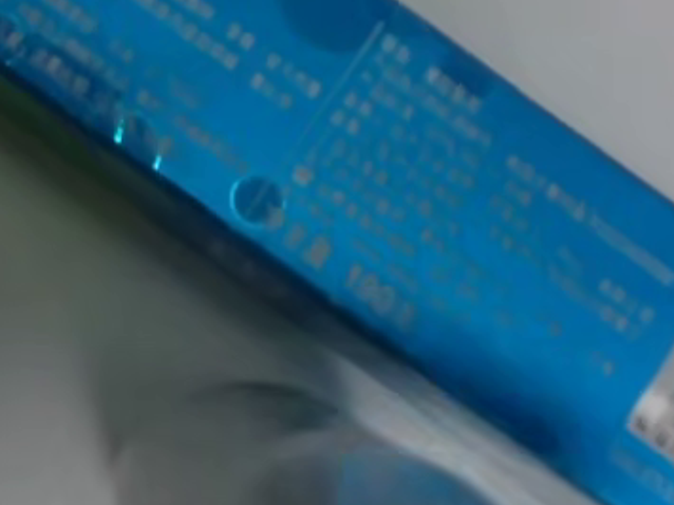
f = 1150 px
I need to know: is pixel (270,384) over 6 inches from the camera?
yes
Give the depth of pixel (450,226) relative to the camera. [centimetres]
Somewhere near 15.5 centimetres.
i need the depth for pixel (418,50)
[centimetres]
It's about 15.6 centimetres away.
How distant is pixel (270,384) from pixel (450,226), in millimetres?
Looks like 74 millimetres.
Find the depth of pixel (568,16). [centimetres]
Estimated at 24.1 centimetres.
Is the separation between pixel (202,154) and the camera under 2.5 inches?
no
